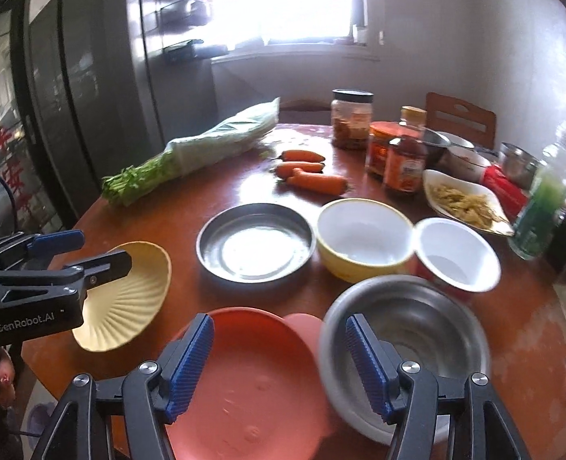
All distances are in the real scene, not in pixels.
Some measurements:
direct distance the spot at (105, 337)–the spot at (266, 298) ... 0.185 m.
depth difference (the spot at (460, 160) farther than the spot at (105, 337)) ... 0.218 m.
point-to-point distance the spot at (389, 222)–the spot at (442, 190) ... 0.195 m.
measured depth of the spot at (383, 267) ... 0.210 m.
